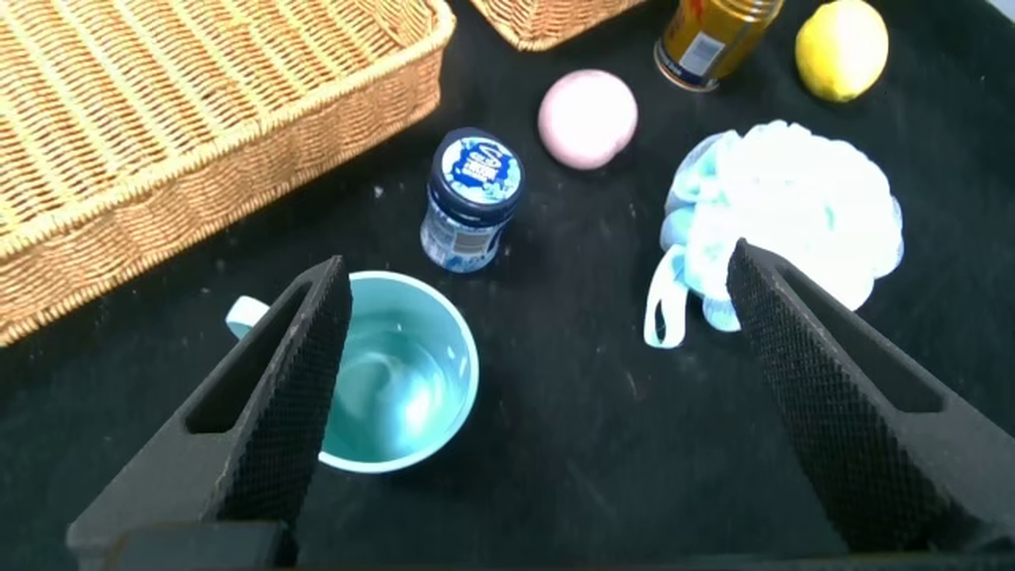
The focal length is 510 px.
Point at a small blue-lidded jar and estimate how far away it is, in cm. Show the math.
Location: (478, 176)
Endpoints: (429, 192), (514, 211)
Apparent span = √((514 - 429)² + (211 - 192)²) = 87 px
Actual span ≈ 4.4 cm
Depth = focal length · actual span / apparent span = 510 · 4.4 / 87 = 25.8 cm
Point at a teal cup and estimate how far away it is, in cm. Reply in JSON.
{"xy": [406, 381], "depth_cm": 28.3}
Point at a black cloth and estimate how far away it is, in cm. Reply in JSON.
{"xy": [619, 462], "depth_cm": 29.4}
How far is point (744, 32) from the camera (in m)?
0.378
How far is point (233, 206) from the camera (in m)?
0.292
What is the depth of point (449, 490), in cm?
27.0
